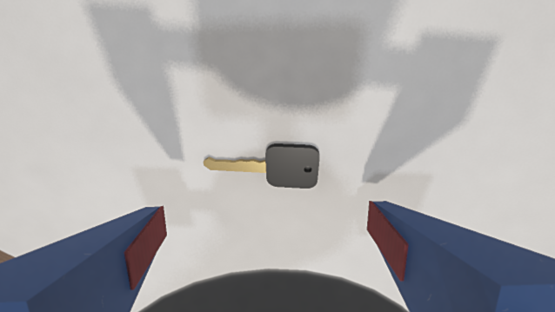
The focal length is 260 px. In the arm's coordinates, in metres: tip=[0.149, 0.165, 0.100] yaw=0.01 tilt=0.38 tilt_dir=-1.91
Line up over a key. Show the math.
Key: at (277, 165)
Where the gripper would land: (272, 184)
Offset right in the picture ~ 0.002 m
Offset up in the picture ~ 0.013 m
Picture right, in the arm's axes = (cos(yaw), sin(yaw)) = (cos(0.01), sin(0.01)) = (1.000, 0.010)
Picture up, in the arm's axes = (-sin(yaw), cos(yaw)) = (-0.010, 1.000)
Move = offset right * picture right + offset up * picture up = 0.002 * (1.000, 0.010) + 0.013 * (-0.010, 1.000) = (0.002, 0.013) m
New position = tip + move = (0.149, 0.165) + (0.002, 0.013) = (0.151, 0.178) m
Length of the move = sqrt(0.002**2 + 0.013**2) = 0.013 m
Lined up already (within 0.02 m)? 0.013 < 0.02, so yes
